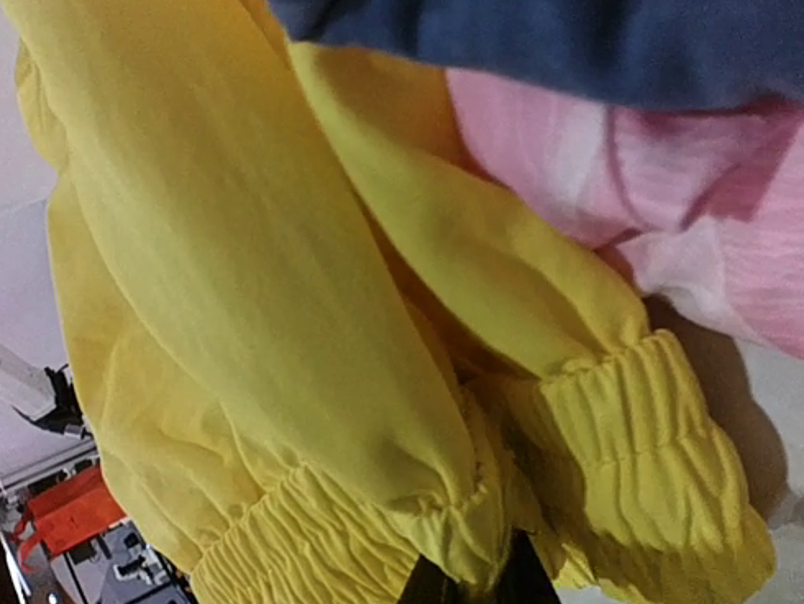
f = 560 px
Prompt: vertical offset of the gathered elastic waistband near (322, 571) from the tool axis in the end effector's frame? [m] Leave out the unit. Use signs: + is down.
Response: 0.028

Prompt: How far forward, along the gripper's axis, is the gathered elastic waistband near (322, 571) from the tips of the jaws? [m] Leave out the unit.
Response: 0.013

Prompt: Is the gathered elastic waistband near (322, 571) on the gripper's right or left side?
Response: left

